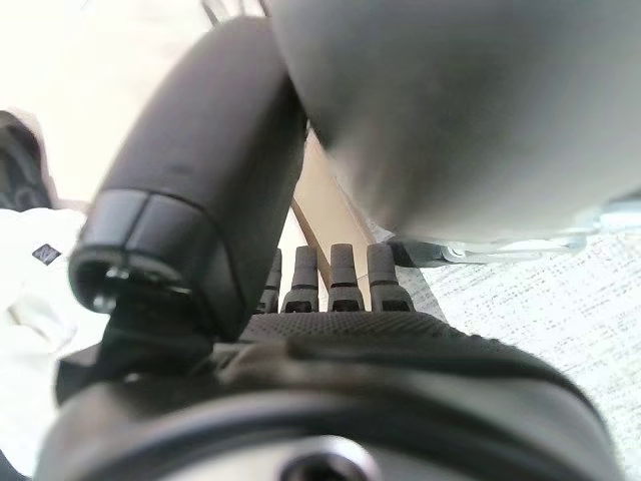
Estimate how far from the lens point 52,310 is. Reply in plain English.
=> It's about 0.262 metres away.
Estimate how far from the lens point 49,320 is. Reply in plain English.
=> It's about 0.261 metres away.
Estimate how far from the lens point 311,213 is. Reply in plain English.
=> It's about 0.423 metres away.
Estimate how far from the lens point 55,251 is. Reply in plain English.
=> It's about 0.274 metres away.
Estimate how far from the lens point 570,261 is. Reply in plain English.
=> It's about 0.481 metres away.
